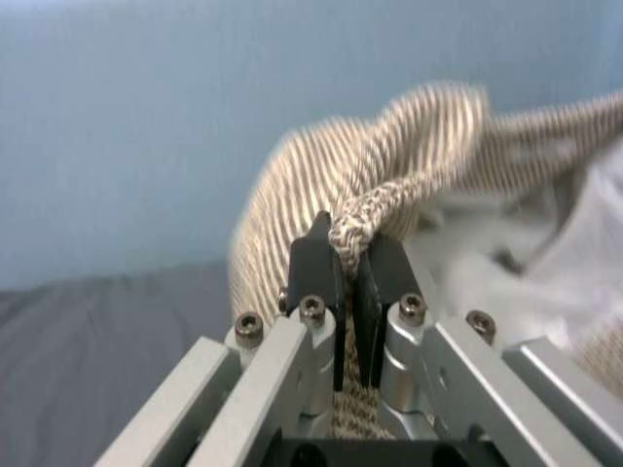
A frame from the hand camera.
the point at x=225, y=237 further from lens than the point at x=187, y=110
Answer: Yep
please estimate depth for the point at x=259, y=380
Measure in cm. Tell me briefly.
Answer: 7 centimeters.
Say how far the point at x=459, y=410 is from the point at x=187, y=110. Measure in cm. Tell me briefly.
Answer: 53 centimeters
